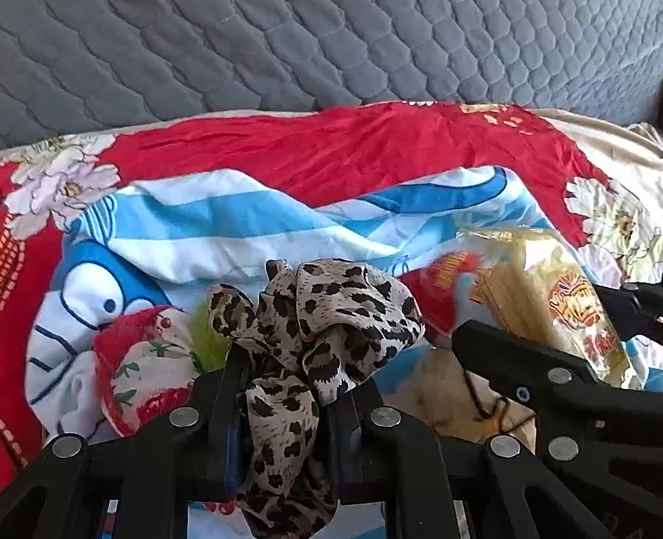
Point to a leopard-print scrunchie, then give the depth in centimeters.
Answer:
(321, 333), 9.1 centimeters

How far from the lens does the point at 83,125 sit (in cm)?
32.8

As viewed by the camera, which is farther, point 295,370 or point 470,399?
point 470,399

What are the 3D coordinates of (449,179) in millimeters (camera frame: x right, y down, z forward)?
(68, -50, 211)

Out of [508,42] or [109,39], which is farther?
[508,42]

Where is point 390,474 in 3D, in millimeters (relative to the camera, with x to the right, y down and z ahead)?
(13, 41, 71)

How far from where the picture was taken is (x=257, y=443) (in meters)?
0.078

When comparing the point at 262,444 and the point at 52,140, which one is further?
the point at 52,140

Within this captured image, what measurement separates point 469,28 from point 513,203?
1.242 feet

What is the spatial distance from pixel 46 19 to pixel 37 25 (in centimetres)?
1.1

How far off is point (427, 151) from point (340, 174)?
0.092 m

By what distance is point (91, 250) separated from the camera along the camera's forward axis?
0.516 feet

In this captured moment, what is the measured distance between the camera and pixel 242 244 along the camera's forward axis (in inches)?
7.33

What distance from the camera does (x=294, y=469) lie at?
0.254 feet

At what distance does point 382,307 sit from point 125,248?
13.1cm

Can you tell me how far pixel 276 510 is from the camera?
7.9 centimetres

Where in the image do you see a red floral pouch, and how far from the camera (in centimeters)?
[144,370], 12.5 centimeters

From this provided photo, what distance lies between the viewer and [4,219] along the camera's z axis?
207 millimetres

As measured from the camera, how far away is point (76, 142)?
0.900 feet
